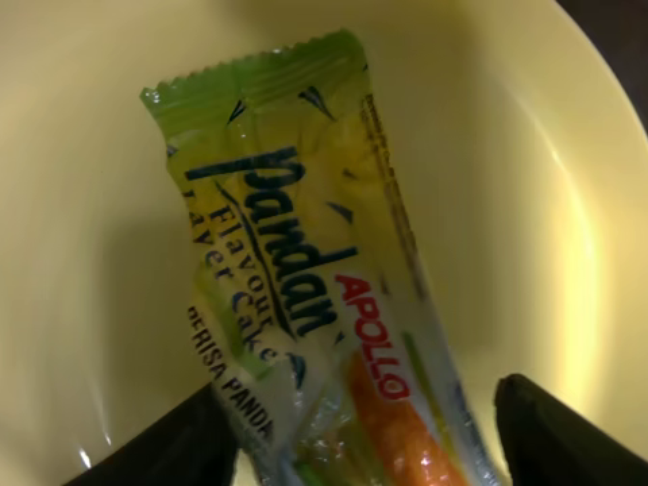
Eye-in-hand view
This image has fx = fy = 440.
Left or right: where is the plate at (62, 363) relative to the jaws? left
